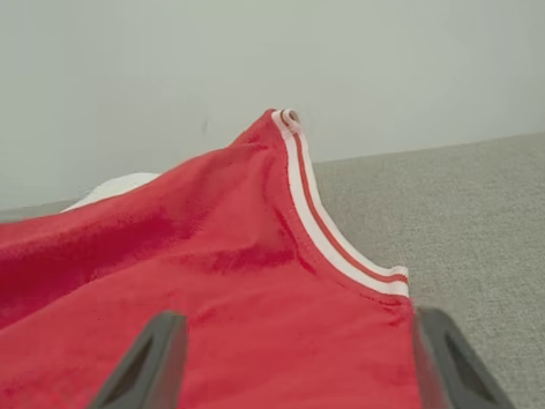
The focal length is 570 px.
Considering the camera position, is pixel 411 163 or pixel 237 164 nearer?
pixel 237 164

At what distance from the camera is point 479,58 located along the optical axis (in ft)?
1.91

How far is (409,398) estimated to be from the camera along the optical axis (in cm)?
19.3

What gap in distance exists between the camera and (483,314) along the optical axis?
235 millimetres

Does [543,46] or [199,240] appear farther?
[543,46]

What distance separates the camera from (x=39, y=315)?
0.24m

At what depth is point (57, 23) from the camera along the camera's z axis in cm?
61.1

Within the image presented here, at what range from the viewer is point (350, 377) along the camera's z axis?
20.6 cm

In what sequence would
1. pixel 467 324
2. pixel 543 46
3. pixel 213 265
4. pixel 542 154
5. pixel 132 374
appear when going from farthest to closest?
pixel 543 46 → pixel 542 154 → pixel 213 265 → pixel 467 324 → pixel 132 374

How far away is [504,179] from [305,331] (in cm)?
19.6

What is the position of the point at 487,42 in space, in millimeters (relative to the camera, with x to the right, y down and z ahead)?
(213, -158, 575)

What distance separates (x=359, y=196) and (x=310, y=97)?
0.27m

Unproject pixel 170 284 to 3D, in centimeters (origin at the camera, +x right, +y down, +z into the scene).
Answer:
(-4.6, 3.7, 26.1)

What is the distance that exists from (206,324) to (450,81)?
43.9 cm

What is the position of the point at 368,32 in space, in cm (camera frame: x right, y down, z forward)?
(9.7, -16.4, 58.4)

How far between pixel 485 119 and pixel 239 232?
0.40 metres

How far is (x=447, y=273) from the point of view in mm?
268

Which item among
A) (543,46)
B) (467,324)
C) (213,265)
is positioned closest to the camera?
(467,324)

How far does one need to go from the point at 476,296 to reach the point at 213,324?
120mm

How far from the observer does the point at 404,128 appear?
0.61 metres

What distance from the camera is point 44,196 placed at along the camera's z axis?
68.1 centimetres

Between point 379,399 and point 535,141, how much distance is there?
0.30 meters
